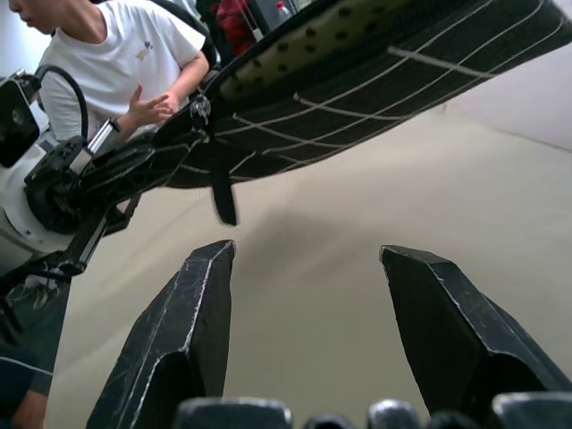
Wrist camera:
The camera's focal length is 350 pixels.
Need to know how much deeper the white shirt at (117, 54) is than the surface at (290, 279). Approximately 0.731 m.
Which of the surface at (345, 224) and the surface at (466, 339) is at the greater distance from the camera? That's the surface at (345, 224).
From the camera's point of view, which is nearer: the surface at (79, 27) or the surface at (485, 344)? Going with the surface at (485, 344).
